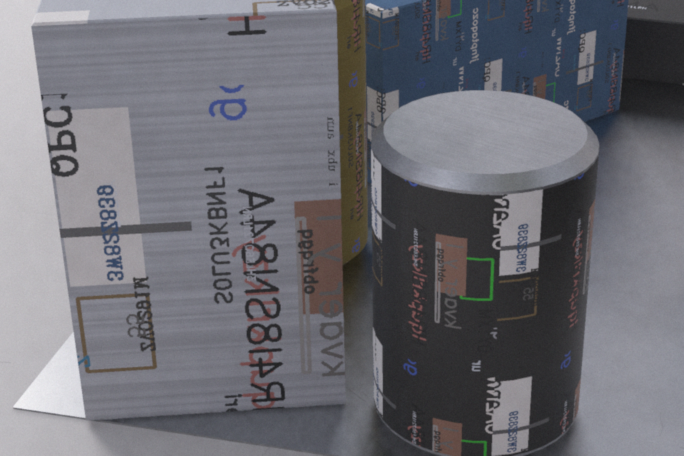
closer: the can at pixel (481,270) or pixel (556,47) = the can at pixel (481,270)
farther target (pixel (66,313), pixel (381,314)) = pixel (66,313)
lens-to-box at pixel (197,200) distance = 44 cm
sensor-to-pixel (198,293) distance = 46 cm
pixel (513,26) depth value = 64 cm
